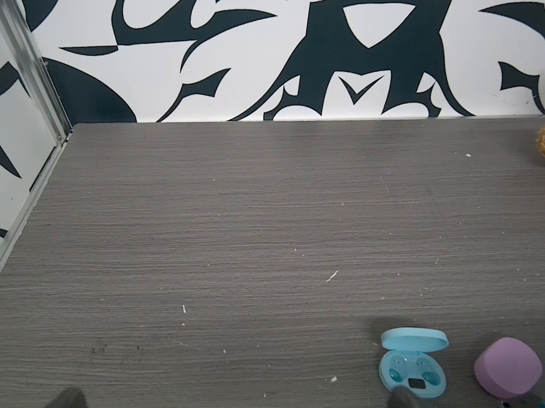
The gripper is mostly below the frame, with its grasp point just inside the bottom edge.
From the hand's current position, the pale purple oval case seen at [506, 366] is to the right.
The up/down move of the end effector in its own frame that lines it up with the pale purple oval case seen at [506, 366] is 15.5 cm down.
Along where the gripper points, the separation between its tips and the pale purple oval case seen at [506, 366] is 14.8 cm.
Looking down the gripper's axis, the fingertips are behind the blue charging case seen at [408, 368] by 15.2 cm.
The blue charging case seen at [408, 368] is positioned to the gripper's right.
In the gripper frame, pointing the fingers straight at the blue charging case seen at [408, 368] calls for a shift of 17.4 cm right and 16.1 cm down.
